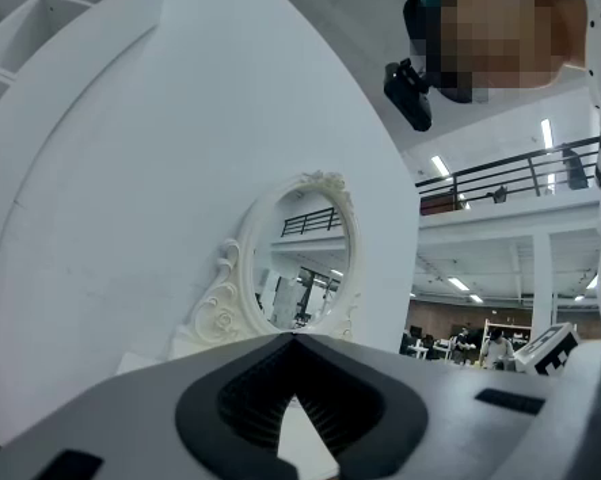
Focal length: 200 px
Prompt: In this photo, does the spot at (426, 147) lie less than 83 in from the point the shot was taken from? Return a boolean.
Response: false

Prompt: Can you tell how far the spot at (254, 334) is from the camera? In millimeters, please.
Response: 624 mm

